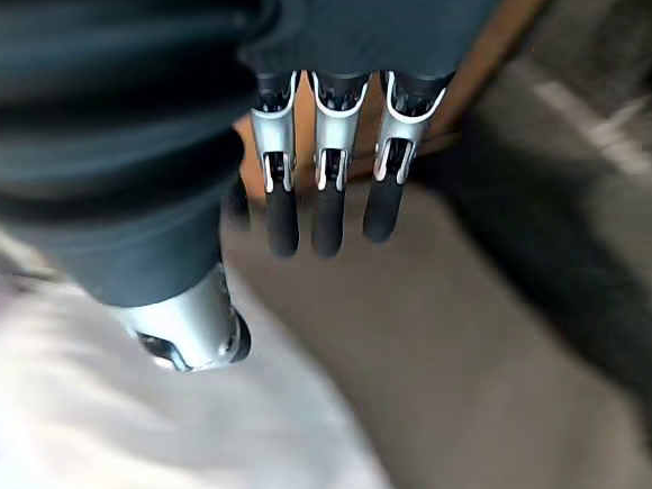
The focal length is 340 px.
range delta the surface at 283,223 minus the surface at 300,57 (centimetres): 8.8
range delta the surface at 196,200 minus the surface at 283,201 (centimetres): -8.5
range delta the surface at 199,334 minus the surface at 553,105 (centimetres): -41.5
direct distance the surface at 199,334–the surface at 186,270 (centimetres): 2.8
